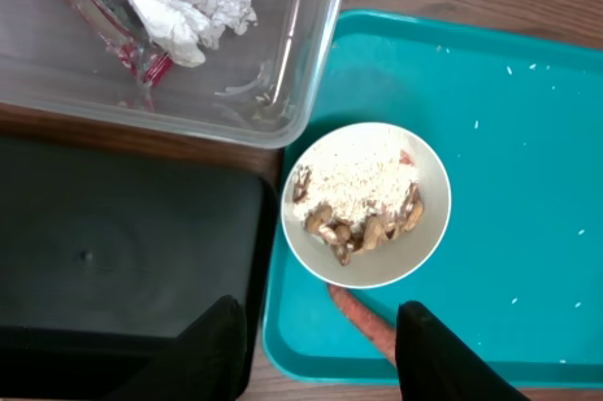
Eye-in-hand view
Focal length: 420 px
Q: how far is it the teal serving tray located at (562, 126) to the bowl located at (382, 265)
1) 0.192 m
2) 0.091 m
3) 0.021 m
4) 0.044 m
A: 1) 0.192 m
Q: Compared to 0.3 m, is the bowl wider?
1) Yes
2) No
A: 2) No
